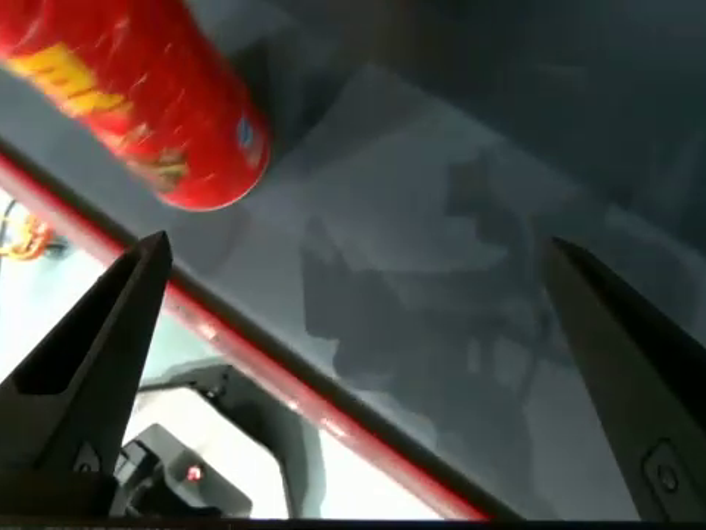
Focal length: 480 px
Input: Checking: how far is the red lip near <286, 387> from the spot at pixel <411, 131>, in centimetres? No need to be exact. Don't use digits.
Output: Fourteen centimetres.
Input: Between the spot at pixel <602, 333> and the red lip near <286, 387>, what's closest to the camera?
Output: The spot at pixel <602, 333>.
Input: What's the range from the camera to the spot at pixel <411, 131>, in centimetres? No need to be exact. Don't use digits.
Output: Twenty-five centimetres.
